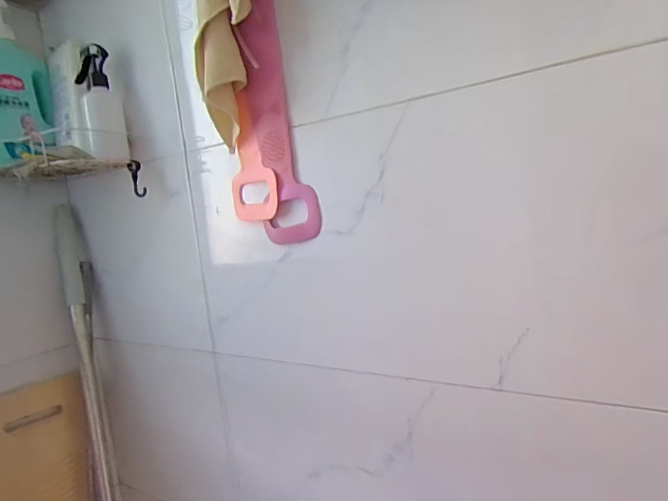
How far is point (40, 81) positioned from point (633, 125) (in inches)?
30.97

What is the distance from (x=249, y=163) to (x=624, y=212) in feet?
1.349

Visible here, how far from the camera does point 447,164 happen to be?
450mm

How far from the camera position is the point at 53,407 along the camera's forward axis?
31.78 inches

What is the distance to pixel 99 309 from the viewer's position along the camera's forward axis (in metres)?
0.821

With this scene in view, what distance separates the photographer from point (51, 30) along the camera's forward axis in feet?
2.367

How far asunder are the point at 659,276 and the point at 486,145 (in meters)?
0.181

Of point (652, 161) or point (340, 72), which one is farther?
point (340, 72)

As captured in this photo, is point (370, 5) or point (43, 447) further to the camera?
point (43, 447)

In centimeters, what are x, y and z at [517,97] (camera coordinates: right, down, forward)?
(16.1, -13.5, 39.8)

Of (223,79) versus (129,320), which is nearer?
(223,79)

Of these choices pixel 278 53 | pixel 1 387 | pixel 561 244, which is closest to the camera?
pixel 561 244

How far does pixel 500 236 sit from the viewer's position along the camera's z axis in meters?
0.436

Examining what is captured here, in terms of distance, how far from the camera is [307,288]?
0.587m

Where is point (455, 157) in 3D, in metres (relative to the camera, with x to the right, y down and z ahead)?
(0.120, -0.091, 0.445)

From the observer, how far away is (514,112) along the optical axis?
1.326ft

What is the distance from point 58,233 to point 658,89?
84.0 centimetres

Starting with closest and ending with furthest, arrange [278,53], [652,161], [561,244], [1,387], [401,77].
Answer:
[652,161]
[561,244]
[401,77]
[278,53]
[1,387]

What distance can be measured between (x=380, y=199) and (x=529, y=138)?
0.523 feet

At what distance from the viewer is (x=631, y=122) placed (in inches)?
14.26

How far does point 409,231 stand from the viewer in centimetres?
49.2

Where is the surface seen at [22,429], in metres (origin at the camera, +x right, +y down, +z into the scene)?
(-0.545, 0.313, 0.791)

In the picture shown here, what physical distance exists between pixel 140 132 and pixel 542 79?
55.6cm
